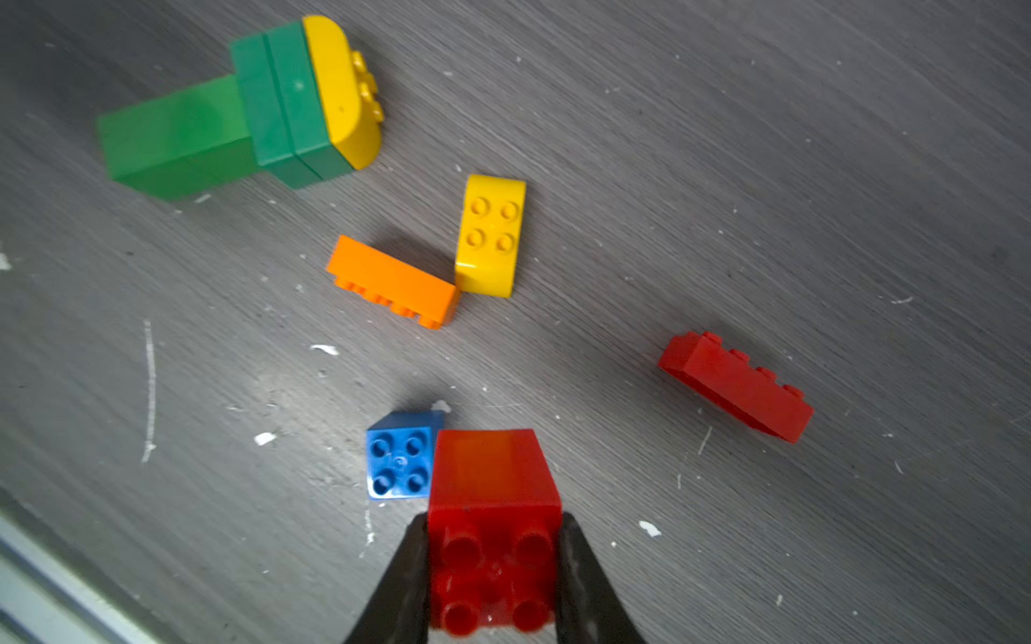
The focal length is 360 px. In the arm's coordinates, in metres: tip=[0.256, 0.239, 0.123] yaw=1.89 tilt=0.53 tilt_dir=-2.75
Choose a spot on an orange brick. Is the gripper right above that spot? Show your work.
Orange brick: pixel (370, 273)
Going straight down, the gripper lands at: (499, 530)
Error right in the image ≈ -0.068 m
Error up in the image ≈ 0.079 m
Image right, in the arm's axes = (cos(yaw), sin(yaw)) = (cos(1.89), sin(1.89)) = (-0.314, 0.949)
Image up, in the arm's axes = (-sin(yaw), cos(yaw)) = (-0.949, -0.314)
Move = error right × image right + error up × image up = -0.068 × (-0.314, 0.949) + 0.079 × (-0.949, -0.314) = (-0.054, -0.089) m
Target = tip + move = (0.256, 0.239) + (-0.054, -0.089) = (0.202, 0.150) m
Distance to move = √((-0.054)² + (-0.089)²) = 0.104 m
Lined up (within 0.02 m)? 0.104 ≥ 0.02, so no
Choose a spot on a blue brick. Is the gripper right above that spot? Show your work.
Blue brick: pixel (403, 437)
Going straight down, the gripper lands at: (499, 530)
Error right in the image ≈ -0.048 m
Error up in the image ≈ 0.005 m
Image right, in the arm's axes = (cos(yaw), sin(yaw)) = (cos(1.89), sin(1.89)) = (-0.314, 0.949)
Image up, in the arm's axes = (-sin(yaw), cos(yaw)) = (-0.949, -0.314)
Move = error right × image right + error up × image up = -0.048 × (-0.314, 0.949) + 0.005 × (-0.949, -0.314) = (0.010, -0.047) m
Target = tip + move = (0.256, 0.239) + (0.010, -0.047) = (0.266, 0.192) m
Distance to move = √(0.010² + (-0.047)²) = 0.048 m
Lined up (within 0.02 m)? 0.048 ≥ 0.02, so no
